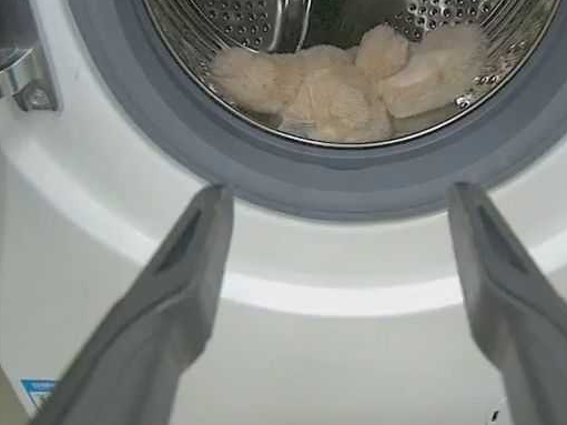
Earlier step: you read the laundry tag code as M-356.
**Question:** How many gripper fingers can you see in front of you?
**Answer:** You can see two gripper fingers.

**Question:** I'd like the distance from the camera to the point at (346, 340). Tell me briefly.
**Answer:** 45.8 centimetres from the camera.

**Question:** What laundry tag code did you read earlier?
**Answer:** M-356

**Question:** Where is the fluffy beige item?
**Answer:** The fluffy beige item is in the metal drum.

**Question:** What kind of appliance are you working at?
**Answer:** A front-loading washing machine

